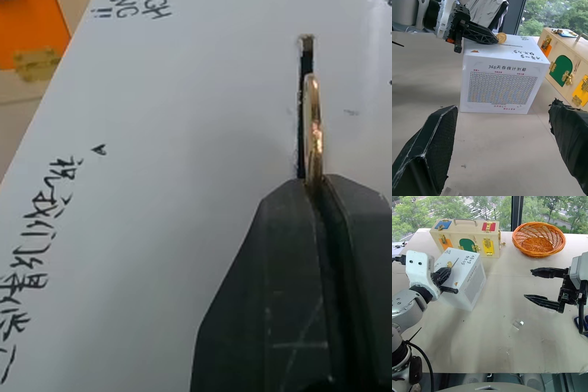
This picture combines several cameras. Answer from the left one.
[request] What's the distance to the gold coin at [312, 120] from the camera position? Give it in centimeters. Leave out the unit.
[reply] 10.9
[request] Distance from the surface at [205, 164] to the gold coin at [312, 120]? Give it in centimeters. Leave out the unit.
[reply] 2.4
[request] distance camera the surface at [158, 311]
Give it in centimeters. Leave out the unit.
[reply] 9.9
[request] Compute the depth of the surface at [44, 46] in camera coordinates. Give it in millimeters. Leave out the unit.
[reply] 320
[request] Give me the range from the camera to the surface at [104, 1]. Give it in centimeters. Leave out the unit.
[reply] 16.4
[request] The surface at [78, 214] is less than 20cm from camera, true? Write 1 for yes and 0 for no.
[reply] 1
